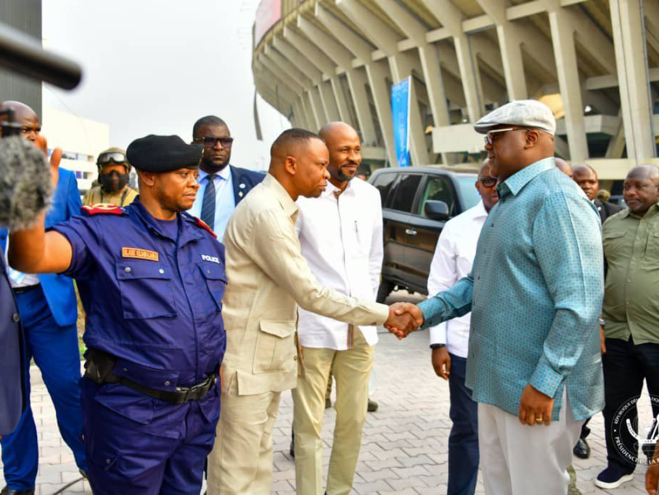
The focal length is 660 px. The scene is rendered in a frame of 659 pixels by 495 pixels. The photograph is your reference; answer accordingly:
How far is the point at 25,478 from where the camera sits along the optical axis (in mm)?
3772

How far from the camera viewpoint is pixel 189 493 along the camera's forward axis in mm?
2727

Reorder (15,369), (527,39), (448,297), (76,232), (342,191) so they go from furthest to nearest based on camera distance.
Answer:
(527,39)
(342,191)
(448,297)
(76,232)
(15,369)

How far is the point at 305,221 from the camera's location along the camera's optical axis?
3862 millimetres

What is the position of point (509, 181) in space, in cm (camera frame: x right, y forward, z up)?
(74, 270, 27)

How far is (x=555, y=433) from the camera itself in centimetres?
255

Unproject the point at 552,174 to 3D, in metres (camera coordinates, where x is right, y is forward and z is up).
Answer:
(0.90, 2.62, 0.29)

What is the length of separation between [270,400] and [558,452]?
1390mm

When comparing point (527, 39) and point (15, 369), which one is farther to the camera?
point (527, 39)

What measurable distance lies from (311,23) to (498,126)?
1414 inches

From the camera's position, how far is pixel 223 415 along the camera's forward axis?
124 inches

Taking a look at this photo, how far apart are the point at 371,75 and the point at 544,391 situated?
114 ft

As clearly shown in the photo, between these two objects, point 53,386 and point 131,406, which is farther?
point 53,386

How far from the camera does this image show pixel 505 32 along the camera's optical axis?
25145mm

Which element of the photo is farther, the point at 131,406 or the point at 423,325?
the point at 423,325

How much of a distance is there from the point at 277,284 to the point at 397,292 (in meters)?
9.20

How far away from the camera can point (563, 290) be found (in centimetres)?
242

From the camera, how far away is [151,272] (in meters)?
2.50

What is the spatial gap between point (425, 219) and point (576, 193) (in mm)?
6086

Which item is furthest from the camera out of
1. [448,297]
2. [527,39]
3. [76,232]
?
[527,39]

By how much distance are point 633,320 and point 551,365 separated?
7.15 ft

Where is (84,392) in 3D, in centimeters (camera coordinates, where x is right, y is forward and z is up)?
(-96, 259, -57)

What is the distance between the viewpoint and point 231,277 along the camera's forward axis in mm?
3166
